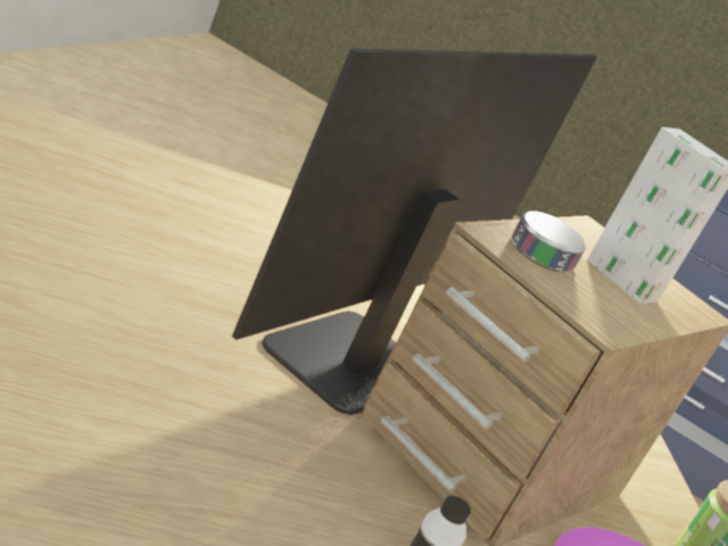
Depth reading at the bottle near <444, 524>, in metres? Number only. 1.14
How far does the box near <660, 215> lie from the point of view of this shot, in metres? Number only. 1.28
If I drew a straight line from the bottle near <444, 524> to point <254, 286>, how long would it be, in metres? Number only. 0.33
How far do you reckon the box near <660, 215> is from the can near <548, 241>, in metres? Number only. 0.14
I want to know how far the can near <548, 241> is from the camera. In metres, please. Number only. 1.26
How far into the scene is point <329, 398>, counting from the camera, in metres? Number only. 1.40
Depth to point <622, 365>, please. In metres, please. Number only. 1.20
